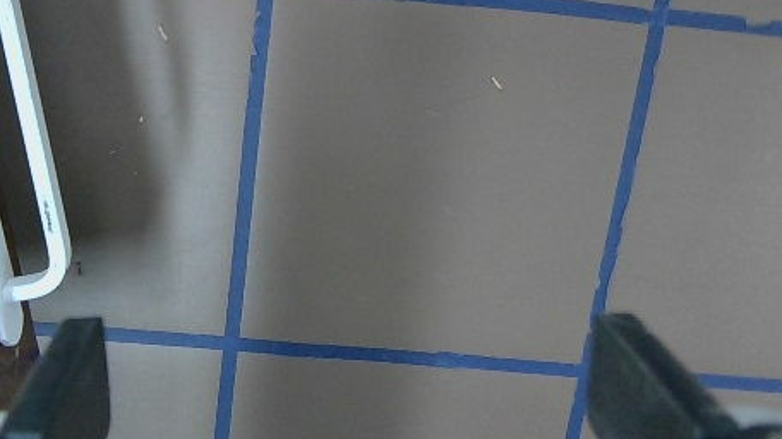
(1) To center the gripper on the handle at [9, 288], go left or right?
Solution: left
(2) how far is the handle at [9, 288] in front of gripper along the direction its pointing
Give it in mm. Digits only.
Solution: 179
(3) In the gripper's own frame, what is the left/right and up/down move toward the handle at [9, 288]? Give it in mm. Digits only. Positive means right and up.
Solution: [-137, -65]
